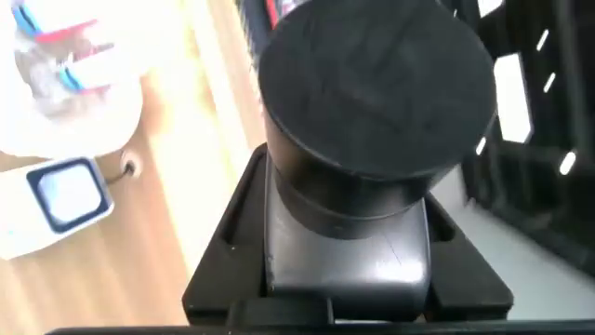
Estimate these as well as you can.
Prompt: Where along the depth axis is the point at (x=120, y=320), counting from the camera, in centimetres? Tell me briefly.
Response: Somewhere near 50.9 cm.

